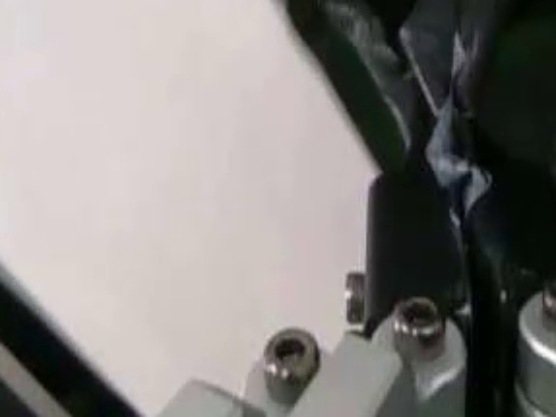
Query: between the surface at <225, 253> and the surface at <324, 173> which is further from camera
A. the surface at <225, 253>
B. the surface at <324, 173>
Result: A
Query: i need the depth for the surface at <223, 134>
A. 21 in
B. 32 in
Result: A
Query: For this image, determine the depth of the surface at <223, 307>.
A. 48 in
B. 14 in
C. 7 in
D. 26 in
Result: D
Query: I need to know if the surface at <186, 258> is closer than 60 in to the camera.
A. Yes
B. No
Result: A
